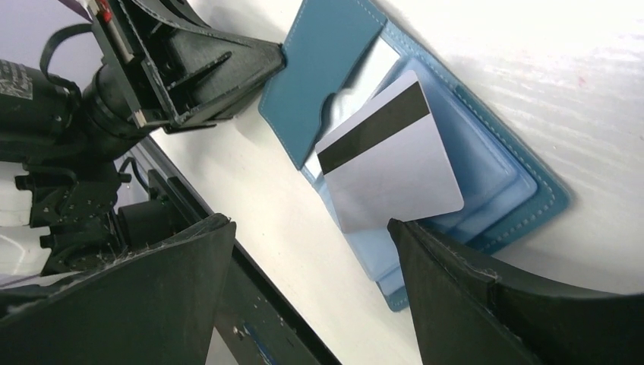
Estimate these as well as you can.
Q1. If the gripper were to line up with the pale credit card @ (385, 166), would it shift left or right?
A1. right

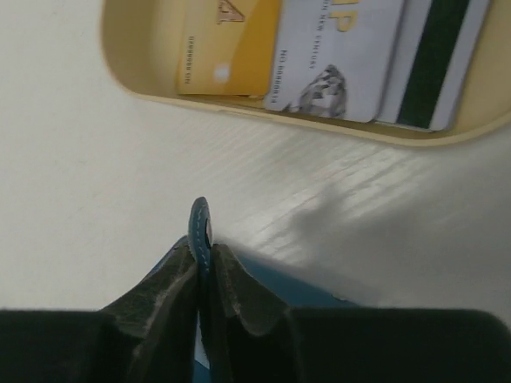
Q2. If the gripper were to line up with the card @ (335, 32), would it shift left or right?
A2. right

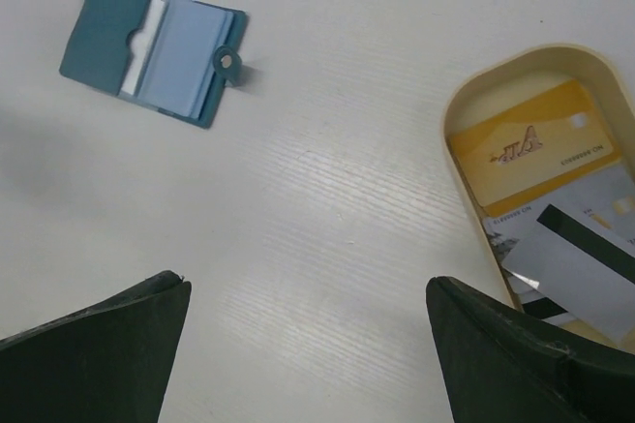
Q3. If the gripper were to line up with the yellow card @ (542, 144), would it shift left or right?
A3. right

